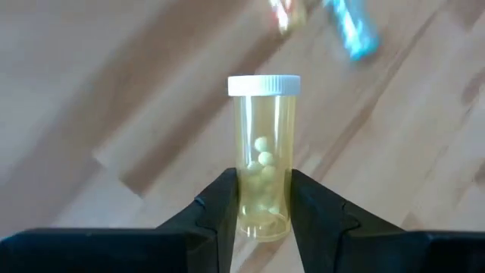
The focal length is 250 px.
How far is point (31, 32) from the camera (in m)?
0.18
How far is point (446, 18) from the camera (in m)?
0.25
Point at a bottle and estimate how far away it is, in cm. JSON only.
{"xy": [265, 93], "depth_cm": 8.4}
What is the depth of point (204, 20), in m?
0.20
